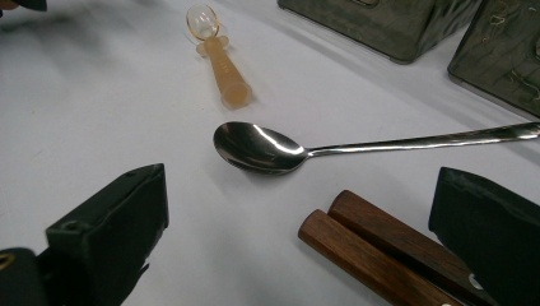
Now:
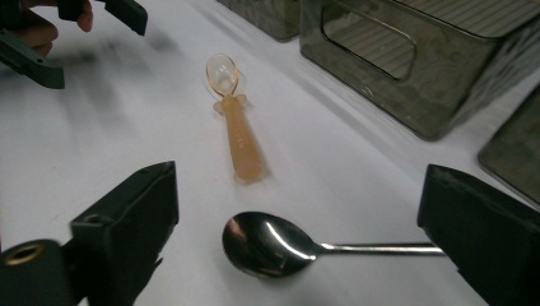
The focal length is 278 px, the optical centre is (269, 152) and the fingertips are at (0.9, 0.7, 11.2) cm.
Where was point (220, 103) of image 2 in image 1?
[203, 45]
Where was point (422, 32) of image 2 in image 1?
out of view
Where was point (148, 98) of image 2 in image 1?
[132, 47]
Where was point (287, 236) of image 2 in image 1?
[276, 140]
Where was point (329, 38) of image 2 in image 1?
out of view
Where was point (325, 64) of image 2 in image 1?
[302, 10]
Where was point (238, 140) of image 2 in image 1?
[223, 67]
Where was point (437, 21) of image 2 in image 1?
out of view
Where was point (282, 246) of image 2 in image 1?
[272, 146]
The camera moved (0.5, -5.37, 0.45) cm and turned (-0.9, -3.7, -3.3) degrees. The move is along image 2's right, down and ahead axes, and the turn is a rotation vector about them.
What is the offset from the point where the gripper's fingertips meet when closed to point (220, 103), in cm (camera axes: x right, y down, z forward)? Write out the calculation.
Same point in image 1: (203, 45)
Lens distortion: small
Without the rotation = (203, 45) rotated by (0.9, 3.7, 3.3) degrees = (228, 38)
Shift in y = 38 - 103 = -65 px
Pixels from centre = 38 - 152 = -114 px
Depth = (focal length * move down - pixels from centre * move ahead) / shift = (278 * (-5.37) - (-114) * 0.45) / (-65) = (-1492.86 - (-51.3)) / (-65) = -1441.56 / (-65) = 22.2 cm
Right of the camera = (x - centre x) * depth / focal length = (220 - 269) * 22.2 / 278 = -3.9 cm
Down from the camera = (y - centre y) * depth / focal length = (103 - 152) * 22.2 / 278 = -3.9 cm
From the fingertips = (right, down, depth) - fingertips = (-3.9, -3.9, 22.2) - (0.9, 0.7, 11.2) = (-4.8, -4.6, 11.0) cm
Between the fingers? no
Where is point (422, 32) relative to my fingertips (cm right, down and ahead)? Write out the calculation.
Same point in image 1: out of view, so can't triangulate
Depth ≈ 15.2 cm
Right of the camera = (x - centre x) * depth / focal length = (422 - 269) * 15.2 / 278 = 8.4 cm
Down from the camera = (y - centre y) * depth / focal length = (32 - 152) * 15.2 / 278 = -6.6 cm
From the fingertips = (right, down, depth) - fingertips = (8.4, -6.6, 15.2) - (0.9, 0.7, 11.2) = (7.5, -7.3, 4.0) cm
Between the fingers? no
